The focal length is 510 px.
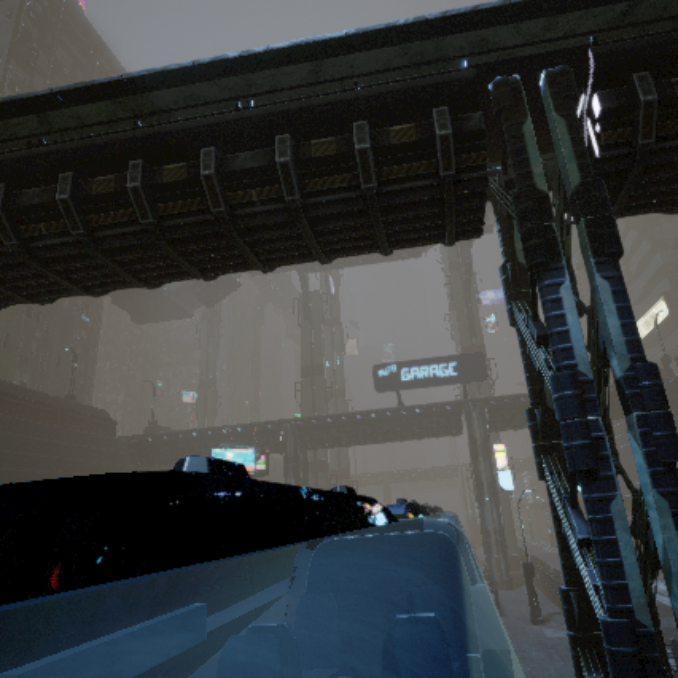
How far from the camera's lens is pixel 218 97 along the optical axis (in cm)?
896

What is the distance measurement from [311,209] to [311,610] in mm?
6211

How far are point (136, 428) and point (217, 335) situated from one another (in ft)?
90.6

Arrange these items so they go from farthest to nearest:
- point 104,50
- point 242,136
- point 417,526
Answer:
1. point 104,50
2. point 417,526
3. point 242,136

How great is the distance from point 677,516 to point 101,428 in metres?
39.2

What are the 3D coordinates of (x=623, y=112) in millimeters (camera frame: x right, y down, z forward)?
(4544, -3631, 7679)

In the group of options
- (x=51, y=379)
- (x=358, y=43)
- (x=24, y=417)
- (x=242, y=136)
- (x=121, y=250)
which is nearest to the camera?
(x=358, y=43)

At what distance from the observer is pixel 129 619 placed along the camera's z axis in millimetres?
10644

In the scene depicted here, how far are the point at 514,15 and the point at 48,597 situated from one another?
9151 mm

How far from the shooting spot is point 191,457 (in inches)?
81.8

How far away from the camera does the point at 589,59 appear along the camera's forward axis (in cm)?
834

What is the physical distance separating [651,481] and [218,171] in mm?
8016

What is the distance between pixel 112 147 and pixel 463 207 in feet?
20.9

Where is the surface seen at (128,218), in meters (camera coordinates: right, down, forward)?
(-3.73, -2.18, 9.31)

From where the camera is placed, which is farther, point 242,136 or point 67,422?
point 67,422

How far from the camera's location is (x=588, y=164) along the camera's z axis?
7.77m

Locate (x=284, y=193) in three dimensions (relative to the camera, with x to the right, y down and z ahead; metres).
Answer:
(-0.90, -2.52, 8.69)

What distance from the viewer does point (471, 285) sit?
161ft

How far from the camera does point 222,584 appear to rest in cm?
1514

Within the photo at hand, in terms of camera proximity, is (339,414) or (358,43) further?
(339,414)

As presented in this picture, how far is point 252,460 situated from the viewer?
97.3 ft

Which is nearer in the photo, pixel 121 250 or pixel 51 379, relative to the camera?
pixel 121 250

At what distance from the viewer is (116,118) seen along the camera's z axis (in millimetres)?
9362
